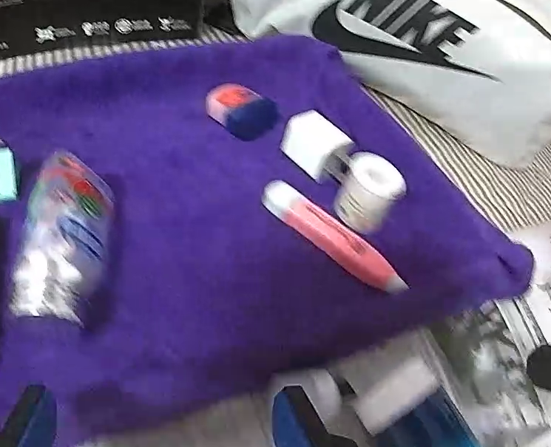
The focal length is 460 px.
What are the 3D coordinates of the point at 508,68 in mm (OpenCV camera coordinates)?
(178, -117, 293)

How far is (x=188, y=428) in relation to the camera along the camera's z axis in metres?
0.163

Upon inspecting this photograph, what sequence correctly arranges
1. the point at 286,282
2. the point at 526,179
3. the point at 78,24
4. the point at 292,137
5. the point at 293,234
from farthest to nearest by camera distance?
the point at 526,179 → the point at 78,24 → the point at 292,137 → the point at 293,234 → the point at 286,282

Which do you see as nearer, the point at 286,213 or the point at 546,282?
the point at 286,213

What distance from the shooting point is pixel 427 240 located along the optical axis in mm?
248

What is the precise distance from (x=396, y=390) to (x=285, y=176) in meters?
0.143

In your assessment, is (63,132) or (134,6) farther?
(134,6)

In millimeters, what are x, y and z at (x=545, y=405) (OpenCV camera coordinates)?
(160, 93, 210)

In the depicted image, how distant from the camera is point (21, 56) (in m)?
0.309

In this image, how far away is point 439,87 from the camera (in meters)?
0.326

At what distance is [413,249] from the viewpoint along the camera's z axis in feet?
0.821

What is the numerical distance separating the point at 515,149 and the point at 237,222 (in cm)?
25.4

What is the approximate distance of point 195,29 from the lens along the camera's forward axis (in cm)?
36.3

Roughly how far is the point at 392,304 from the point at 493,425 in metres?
0.095

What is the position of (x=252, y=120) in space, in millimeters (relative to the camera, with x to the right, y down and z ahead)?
(-12, -63, 273)

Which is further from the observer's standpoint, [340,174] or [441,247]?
[340,174]

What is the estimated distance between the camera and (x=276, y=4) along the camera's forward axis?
13.43 inches

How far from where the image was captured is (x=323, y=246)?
22.9 centimetres

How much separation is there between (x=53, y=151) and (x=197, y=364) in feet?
0.536

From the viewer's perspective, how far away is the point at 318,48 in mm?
309

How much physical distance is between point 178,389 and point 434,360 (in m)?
0.135

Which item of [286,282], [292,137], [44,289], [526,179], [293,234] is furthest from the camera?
[526,179]

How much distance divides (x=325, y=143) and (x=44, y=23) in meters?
0.236
